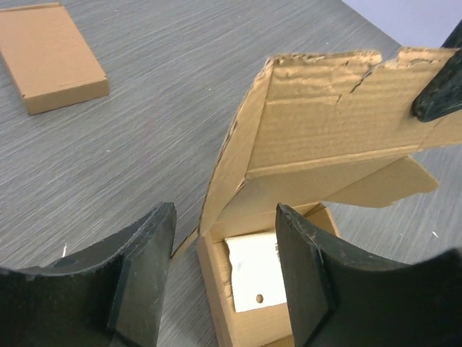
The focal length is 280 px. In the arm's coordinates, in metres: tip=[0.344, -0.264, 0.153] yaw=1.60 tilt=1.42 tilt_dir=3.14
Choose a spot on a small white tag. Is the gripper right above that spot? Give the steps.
Small white tag: pixel (257, 282)
Where the gripper would land: (225, 209)
Offset right in the picture: about 0.061 m
Offset up in the picture: about -0.010 m
Picture right, in the arm's axes = (cos(yaw), sin(yaw)) = (cos(1.60), sin(1.60)) = (-0.029, 1.000)
Picture up, in the arm's axes = (-sin(yaw), cos(yaw)) = (-1.000, -0.029)
Move = offset right * picture right + offset up * picture up = 0.061 * (-0.029, 1.000) + (-0.010) * (-1.000, -0.029) = (0.008, 0.061) m
Target = tip + move = (0.344, -0.264) + (0.008, 0.061) = (0.352, -0.203) m
Length of the move = sqrt(0.008^2 + 0.061^2) = 0.062 m
Lined up (within 0.02 m)? 0.062 >= 0.02, so no
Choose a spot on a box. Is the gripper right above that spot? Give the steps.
Box: pixel (55, 70)
Where the gripper would land: (225, 209)
Offset right in the picture: about -0.162 m
Offset up in the picture: about 0.186 m
Picture right, in the arm's axes = (cos(yaw), sin(yaw)) = (cos(1.60), sin(1.60)) = (-0.029, 1.000)
Picture up, in the arm's axes = (-sin(yaw), cos(yaw)) = (-1.000, -0.029)
Move = offset right * picture right + offset up * picture up = -0.162 * (-0.029, 1.000) + 0.186 * (-1.000, -0.029) = (-0.181, -0.167) m
Target = tip + move = (0.344, -0.264) + (-0.181, -0.167) = (0.163, -0.431) m
Length of the move = sqrt((-0.181)^2 + (-0.167)^2) = 0.246 m
Lined up (within 0.02 m)? 0.246 >= 0.02, so no
